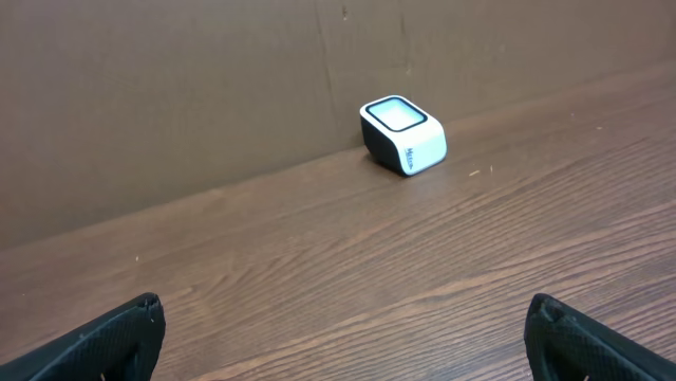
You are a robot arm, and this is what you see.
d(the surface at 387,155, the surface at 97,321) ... 48 centimeters
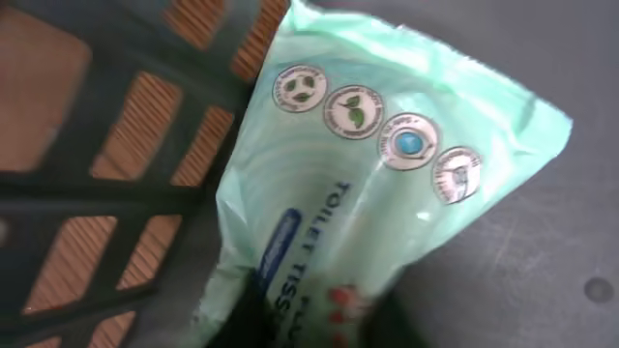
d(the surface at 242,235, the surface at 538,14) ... 11 centimeters
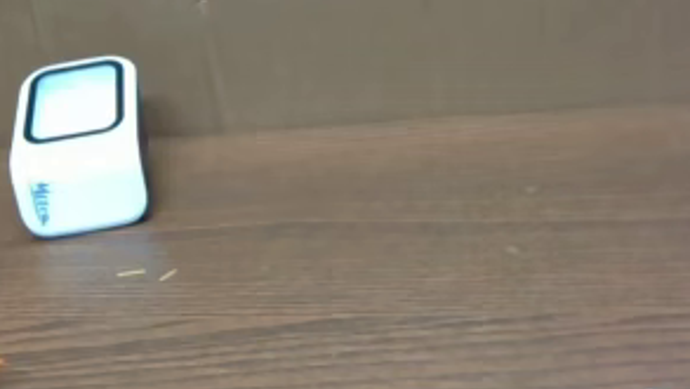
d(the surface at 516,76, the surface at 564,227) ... 18 centimeters
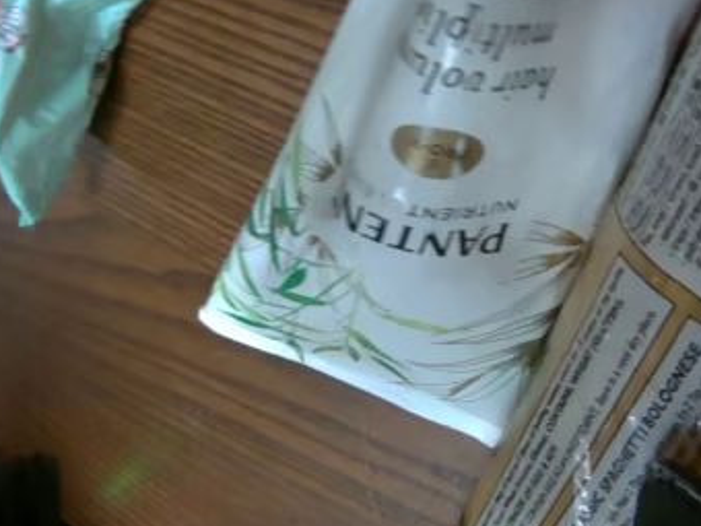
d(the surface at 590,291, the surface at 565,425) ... 2 centimeters
